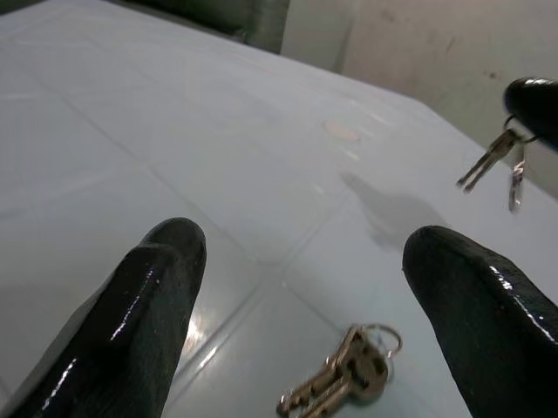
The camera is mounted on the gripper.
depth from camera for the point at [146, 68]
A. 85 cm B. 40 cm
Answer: B.
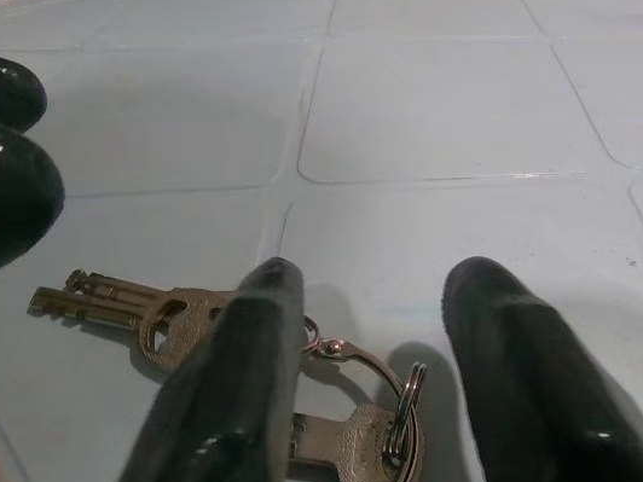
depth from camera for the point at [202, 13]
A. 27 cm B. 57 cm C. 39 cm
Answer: A.
